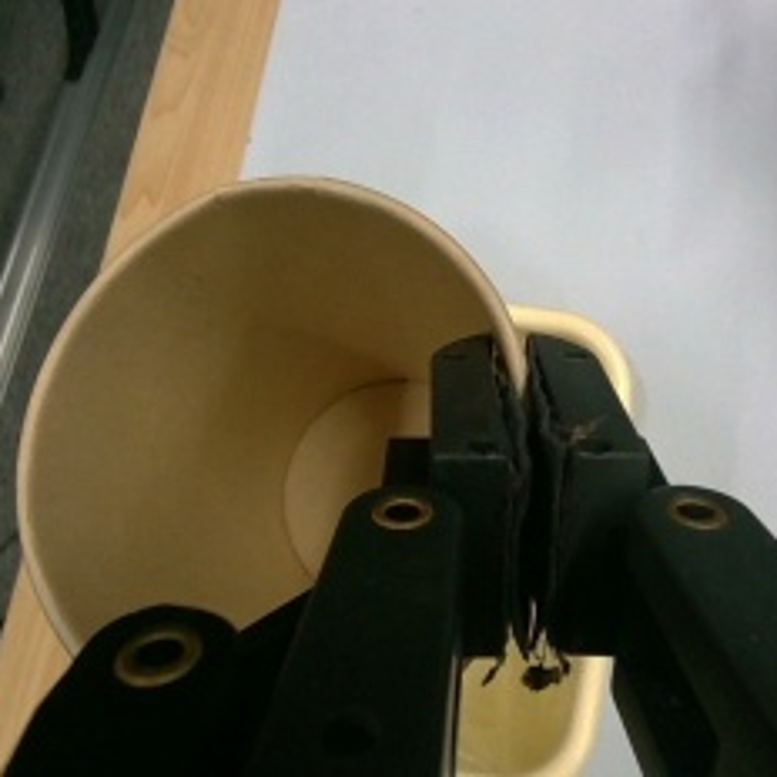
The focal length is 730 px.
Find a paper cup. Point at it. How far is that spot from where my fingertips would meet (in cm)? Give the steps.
Where the fingertips would meet: at (500, 423), depth ~ 11.4 cm
Paper cup: at (232, 383), depth ~ 17.8 cm
Ahead = object depth - fingertip depth = 17.8 - 11.4 = 6.4 cm
Right of the fingertips ~ -6.0 cm
Down from the fingertips ~ -0.6 cm
Straight-line distance = sqrt(ahead**2 + right**2 + down**2) = sqrt(6.4**2 + (-6.0)**2 + (-0.6)**2) = 8.8 cm
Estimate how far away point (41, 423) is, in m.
0.128
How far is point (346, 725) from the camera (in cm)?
5.0
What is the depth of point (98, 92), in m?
1.355
